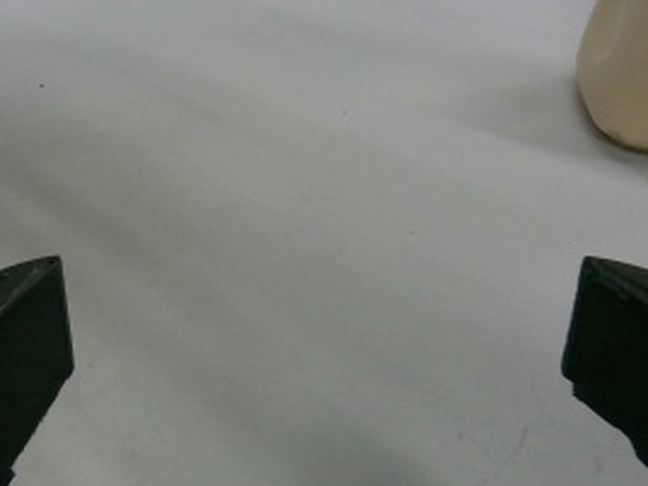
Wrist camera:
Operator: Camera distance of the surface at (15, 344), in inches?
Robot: Approx. 2.8 inches.
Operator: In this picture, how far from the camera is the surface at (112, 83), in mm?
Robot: Approx. 274 millimeters.
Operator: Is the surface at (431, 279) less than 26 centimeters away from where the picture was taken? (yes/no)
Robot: Yes.
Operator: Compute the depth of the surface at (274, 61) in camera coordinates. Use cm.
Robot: Approx. 29.4 centimeters.
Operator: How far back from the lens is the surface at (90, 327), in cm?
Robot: Approx. 16.6 centimeters.
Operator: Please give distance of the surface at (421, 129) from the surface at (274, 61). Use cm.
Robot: Approx. 9.8 centimeters.
